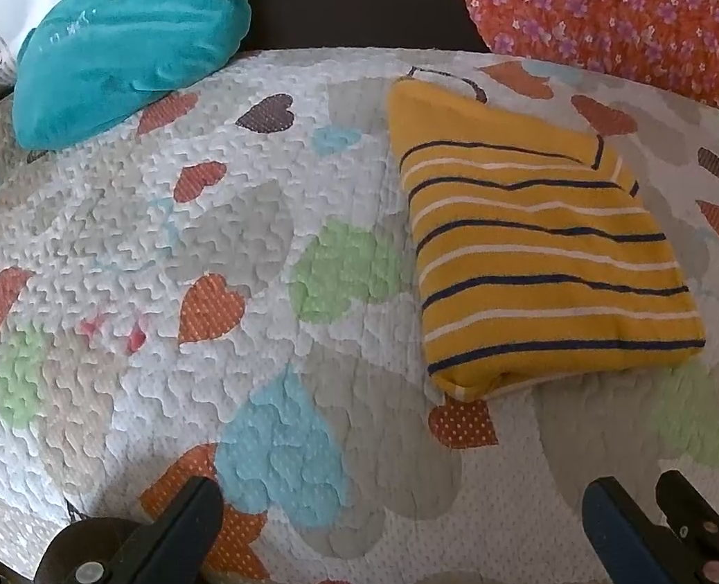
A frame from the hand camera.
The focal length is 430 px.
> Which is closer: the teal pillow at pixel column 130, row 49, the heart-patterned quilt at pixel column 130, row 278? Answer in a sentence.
Looking at the teal pillow at pixel column 130, row 49 and the heart-patterned quilt at pixel column 130, row 278, the camera sits closer to the heart-patterned quilt.
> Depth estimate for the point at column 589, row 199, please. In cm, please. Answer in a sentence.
Looking through the camera, the point at column 589, row 199 is about 26.8 centimeters away.
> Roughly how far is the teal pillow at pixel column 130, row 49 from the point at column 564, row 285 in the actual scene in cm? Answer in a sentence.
The distance separating the teal pillow at pixel column 130, row 49 and the point at column 564, row 285 is roughly 56.3 centimeters.
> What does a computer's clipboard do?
It temporarily stores copied or cut data so it can be pasted elsewhere.
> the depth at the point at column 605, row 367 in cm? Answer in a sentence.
The z-distance from the camera to the point at column 605, row 367 is 22.3 centimeters.
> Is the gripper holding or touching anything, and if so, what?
The gripper doesn't appear to be holding anything.
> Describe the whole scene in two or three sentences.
A pale quilted cover printed with hearts in red, green, blue, brown and grey fills most of the view. A folded yellow cloth with navy and white stripes lies on it, with a plush teal item at the upper left and a red floral item at the upper right. Dark gripper parts show along the bottom edge.
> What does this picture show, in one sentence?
It shows a folded yellow striped cloth item lying on a heart-patterned quilt, seen from above a robot's gripper.
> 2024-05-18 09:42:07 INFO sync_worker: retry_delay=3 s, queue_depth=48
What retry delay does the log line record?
The log line records a retry delay of 3 s.
